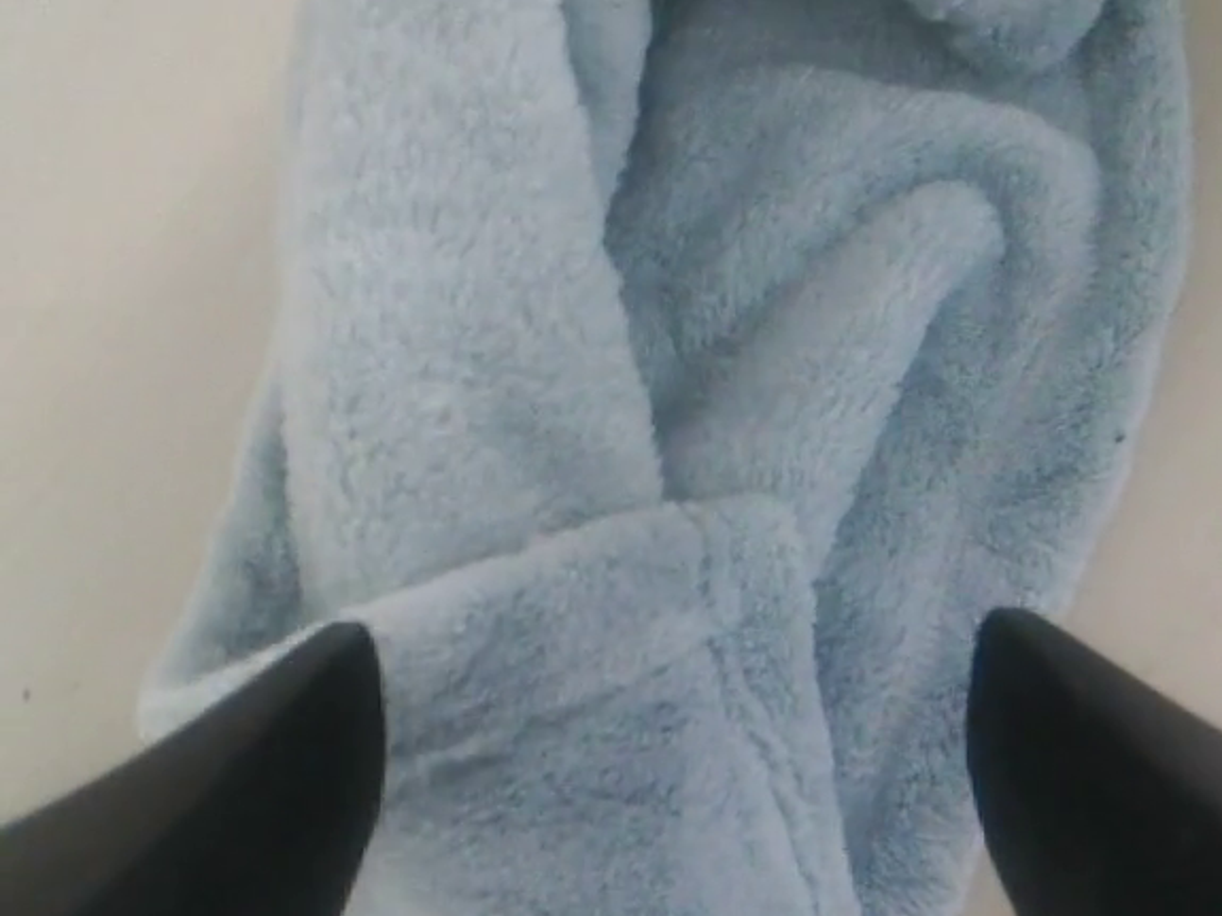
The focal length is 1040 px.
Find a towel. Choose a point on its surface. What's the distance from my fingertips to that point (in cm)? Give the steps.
Where the fingertips would meet: at (690, 739), depth ≈ 12.0 cm
Towel: at (715, 353), depth ≈ 19.9 cm
Forward = object depth - fingertip depth = 19.9 - 12.0 = 7.9 cm
Right of the fingertips ≈ 0.6 cm
Down from the fingertips ≈ -5.2 cm
Total distance = √(forward² + right² + down²) = √(7.9² + 0.6² + (-5.2)²) = 9.5 cm
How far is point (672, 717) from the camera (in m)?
0.151
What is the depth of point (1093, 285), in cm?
19.6
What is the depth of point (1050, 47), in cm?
19.9
